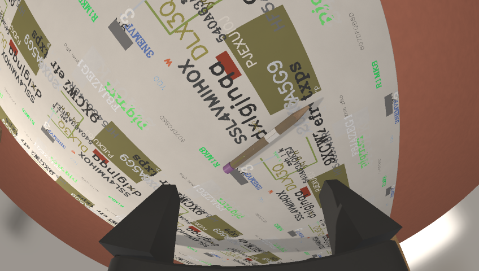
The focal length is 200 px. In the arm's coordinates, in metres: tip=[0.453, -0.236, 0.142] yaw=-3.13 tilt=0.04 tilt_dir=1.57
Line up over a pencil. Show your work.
Pencil: at (266, 139)
Going straight down, the gripper lands at: (244, 111)
Gap right in the picture ~ 0.023 m
Gap up in the picture ~ -0.028 m
Picture right, in the arm's axes = (cos(yaw), sin(yaw)) = (cos(-3.13), sin(-3.13)) = (-1.000, -0.012)
Picture up, in the arm's axes = (-sin(yaw), cos(yaw)) = (0.012, -1.000)
Move = gap right * picture right + gap up * picture up = 0.023 * (-1.000, -0.012) + (-0.028) * (0.012, -1.000) = (-0.023, 0.028) m
Goal = tip + move = (0.453, -0.236) + (-0.023, 0.028) = (0.430, -0.208) m
Length of the move = sqrt((-0.023)**2 + 0.028**2) = 0.036 m
Lined up before moving (within 0.02 m)? 0.036 >= 0.02, so no
